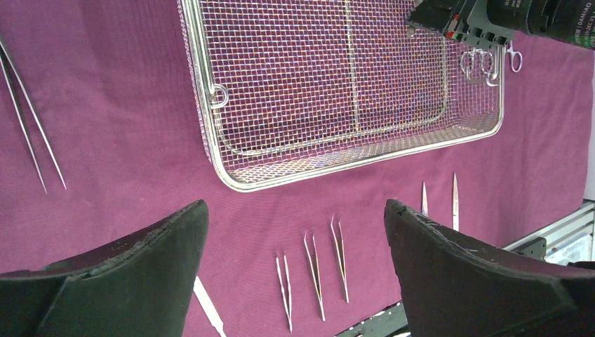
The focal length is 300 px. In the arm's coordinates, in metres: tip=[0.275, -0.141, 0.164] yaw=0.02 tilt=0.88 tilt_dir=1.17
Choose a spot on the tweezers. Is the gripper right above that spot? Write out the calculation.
Tweezers: pixel (315, 269)
Spot straight below the gripper: (246, 183)
Offset right in the image ≈ 0.101 m
Offset up in the image ≈ -0.117 m
Image right, in the arm's axes = (cos(yaw), sin(yaw)) = (cos(0.02), sin(0.02)) = (1.000, 0.020)
Image up, in the arm's axes = (-sin(yaw), cos(yaw)) = (-0.020, 1.000)
Move = offset right * image right + offset up * image up = 0.101 * (1.000, 0.020) + (-0.117) * (-0.020, 1.000) = (0.103, -0.115) m
Target = tip + move = (0.275, -0.141) + (0.103, -0.115) = (0.378, -0.256) m
Distance to move = sqrt(0.103^2 + (-0.115)^2) = 0.154 m
Lined up (within 0.02 m)? 0.154 >= 0.02, so no
